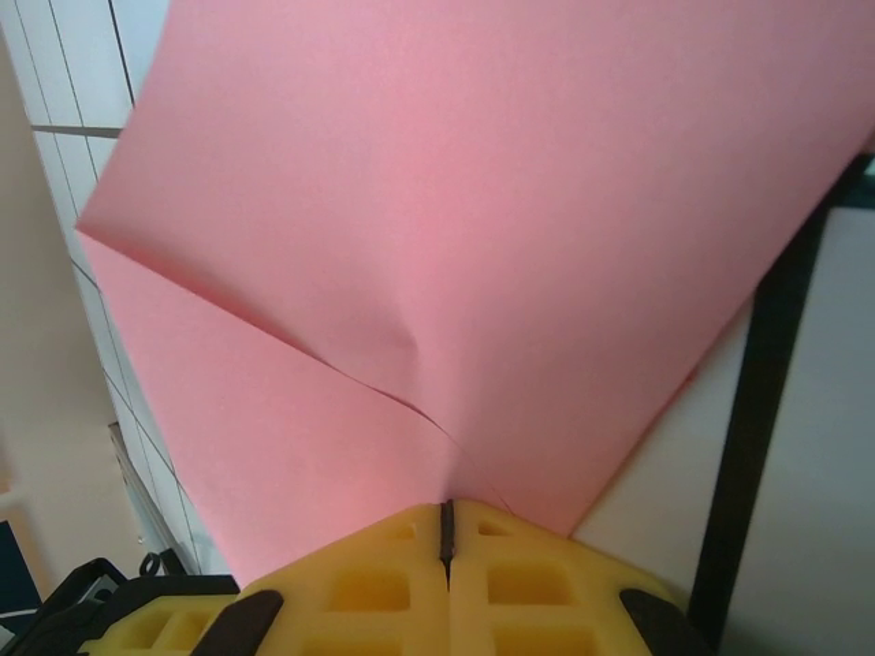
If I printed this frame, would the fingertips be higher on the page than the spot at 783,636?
Yes.
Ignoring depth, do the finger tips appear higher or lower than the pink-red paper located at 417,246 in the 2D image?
The finger tips are lower in the 2D image.
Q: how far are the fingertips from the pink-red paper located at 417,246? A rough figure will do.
The fingertips are 5 centimetres from the pink-red paper located at 417,246.
